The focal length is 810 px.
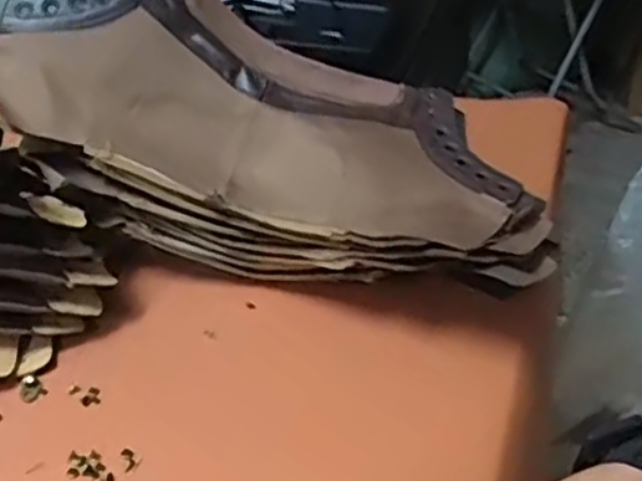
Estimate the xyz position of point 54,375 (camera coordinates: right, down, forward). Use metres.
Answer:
(-0.143, 0.072, 0.424)

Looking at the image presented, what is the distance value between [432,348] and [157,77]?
0.746 feet

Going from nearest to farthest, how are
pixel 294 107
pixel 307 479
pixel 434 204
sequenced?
1. pixel 307 479
2. pixel 434 204
3. pixel 294 107

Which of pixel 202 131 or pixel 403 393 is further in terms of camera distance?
pixel 202 131

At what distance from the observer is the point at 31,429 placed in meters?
0.388

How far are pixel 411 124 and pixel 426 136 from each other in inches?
0.48

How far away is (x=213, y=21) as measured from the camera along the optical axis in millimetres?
504

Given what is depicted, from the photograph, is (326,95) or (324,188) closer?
(324,188)

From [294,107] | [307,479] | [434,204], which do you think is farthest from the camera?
[294,107]

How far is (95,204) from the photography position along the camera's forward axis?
48.0 centimetres

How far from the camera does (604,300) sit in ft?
2.680

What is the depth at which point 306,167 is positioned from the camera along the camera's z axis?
0.475m

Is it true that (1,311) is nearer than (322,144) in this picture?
Yes

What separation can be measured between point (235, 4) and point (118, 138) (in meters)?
0.647

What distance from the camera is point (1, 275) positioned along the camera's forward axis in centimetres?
42.1

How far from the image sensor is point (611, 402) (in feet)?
2.871

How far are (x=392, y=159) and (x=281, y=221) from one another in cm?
7.6

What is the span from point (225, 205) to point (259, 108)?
2.60 inches

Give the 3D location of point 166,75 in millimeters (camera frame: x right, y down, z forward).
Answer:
(-93, -100, 485)

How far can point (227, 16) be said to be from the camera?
20.08 inches

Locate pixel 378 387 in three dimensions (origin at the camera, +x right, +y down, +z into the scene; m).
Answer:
(0.031, 0.080, 0.438)

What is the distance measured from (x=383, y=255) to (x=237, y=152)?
118 millimetres

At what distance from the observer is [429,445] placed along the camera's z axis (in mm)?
424
